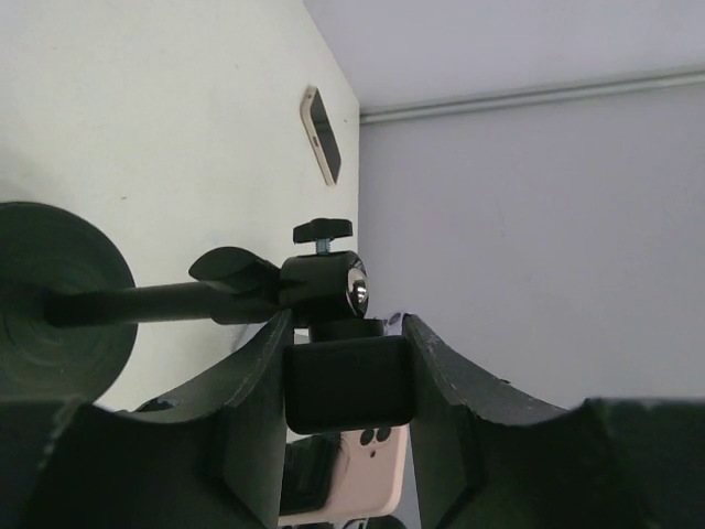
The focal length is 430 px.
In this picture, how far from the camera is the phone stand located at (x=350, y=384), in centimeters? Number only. 12
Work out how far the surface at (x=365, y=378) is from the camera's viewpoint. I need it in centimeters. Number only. 12
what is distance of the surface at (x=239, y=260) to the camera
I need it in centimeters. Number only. 15
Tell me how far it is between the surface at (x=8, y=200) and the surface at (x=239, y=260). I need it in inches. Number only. 7
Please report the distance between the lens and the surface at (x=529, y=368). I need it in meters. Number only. 0.81
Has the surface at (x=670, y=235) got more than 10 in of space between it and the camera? yep
